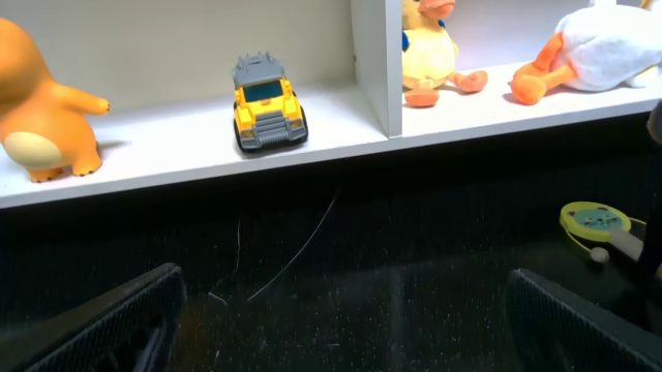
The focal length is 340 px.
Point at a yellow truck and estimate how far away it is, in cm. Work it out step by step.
Location: (270, 115)
Endpoints: (234, 106), (295, 95)
Size in the image = √((295 − 234)² + (106 − 95)²) = 62 px
Actual size ≈ 5.5 cm
Distance from the camera = focal length × actual size / size in the image = 340 × 5.5 / 62 = 30.2 cm
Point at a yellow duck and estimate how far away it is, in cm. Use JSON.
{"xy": [428, 45], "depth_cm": 33.7}
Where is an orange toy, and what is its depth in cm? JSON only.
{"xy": [47, 134], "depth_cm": 27.9}
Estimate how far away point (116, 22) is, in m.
0.393
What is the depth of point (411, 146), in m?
0.300
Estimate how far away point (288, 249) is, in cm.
34.2
